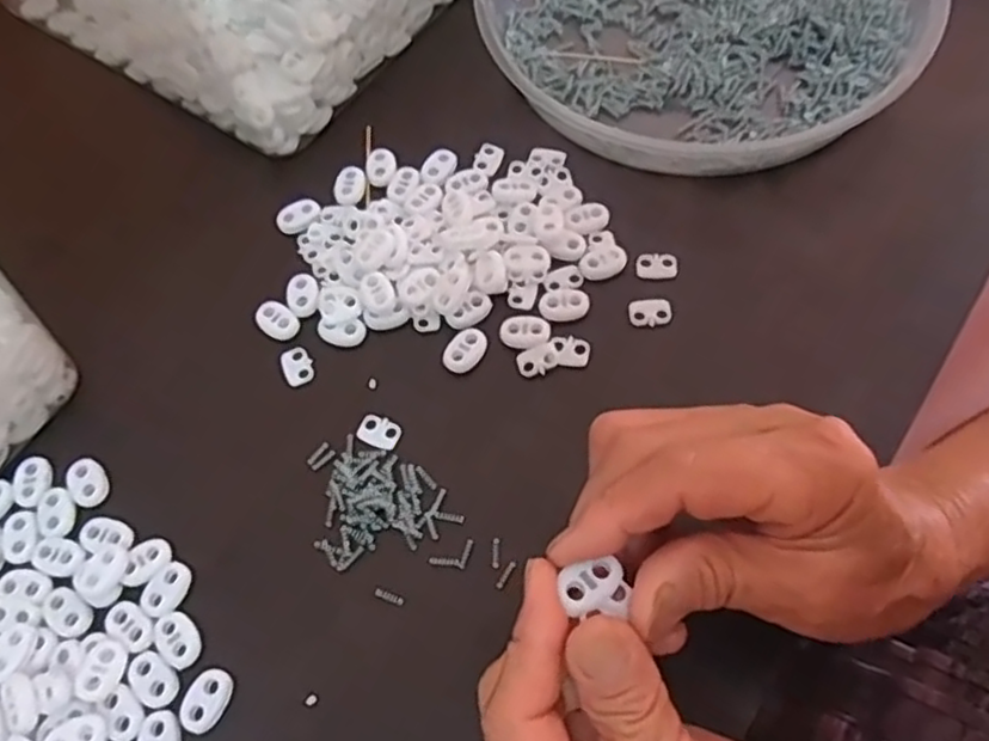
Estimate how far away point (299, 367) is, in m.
0.363
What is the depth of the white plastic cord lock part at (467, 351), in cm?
36.0
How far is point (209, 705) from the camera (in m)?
0.298
